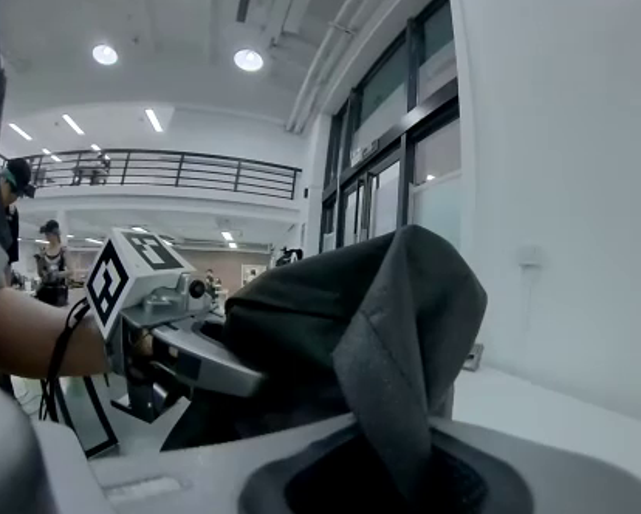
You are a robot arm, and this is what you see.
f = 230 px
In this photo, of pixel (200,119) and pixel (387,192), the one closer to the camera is pixel (387,192).
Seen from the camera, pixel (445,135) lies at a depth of 1.80 metres.
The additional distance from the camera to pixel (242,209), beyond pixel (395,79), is 2.50 metres.
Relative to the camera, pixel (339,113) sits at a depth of 4.67 metres.
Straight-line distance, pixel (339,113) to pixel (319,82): 0.74 metres.
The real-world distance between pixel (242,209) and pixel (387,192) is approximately 3.74 metres.
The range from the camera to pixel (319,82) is 4.24 metres.
